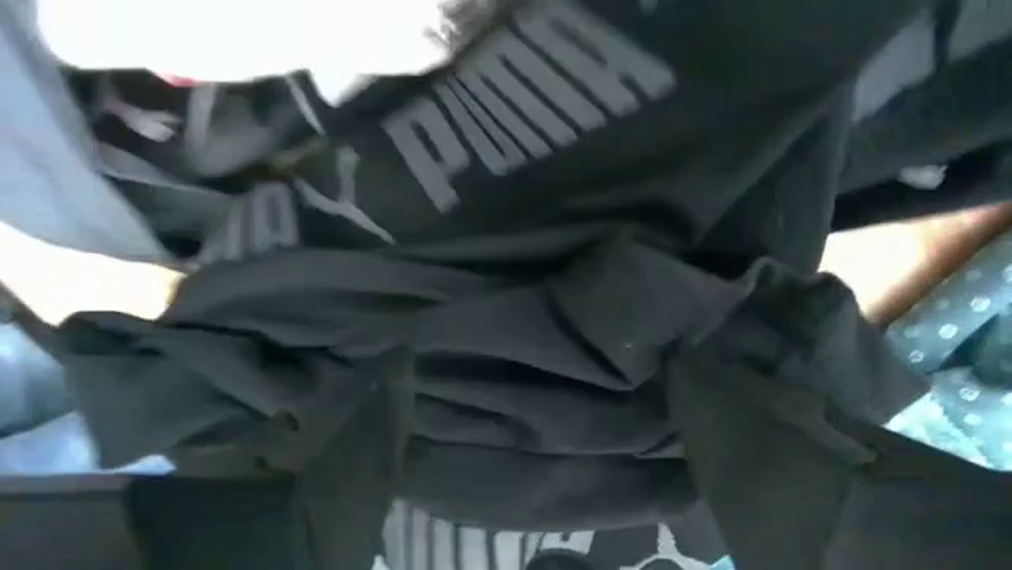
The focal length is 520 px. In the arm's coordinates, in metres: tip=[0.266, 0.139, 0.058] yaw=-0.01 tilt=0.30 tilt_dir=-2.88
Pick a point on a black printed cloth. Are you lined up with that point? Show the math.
Black printed cloth: pixel (522, 301)
Where the gripper would land: (555, 367)
Error right in the picture ~ -0.009 m
Error up in the picture ~ 0.011 m
Picture right, in the arm's axes = (cos(yaw), sin(yaw)) = (cos(-0.01), sin(-0.01)) = (1.000, -0.010)
Picture up, in the arm's axes = (-sin(yaw), cos(yaw)) = (0.010, 1.000)
Move = error right * picture right + error up * picture up = -0.009 * (1.000, -0.010) + 0.011 * (0.010, 1.000) = (-0.009, 0.011) m
Target = tip + move = (0.266, 0.139) + (-0.009, 0.011) = (0.257, 0.150) m
Length of the move = sqrt((-0.009)**2 + 0.011**2) = 0.014 m
Lined up (within 0.02 m)? 0.014 < 0.02, so yes
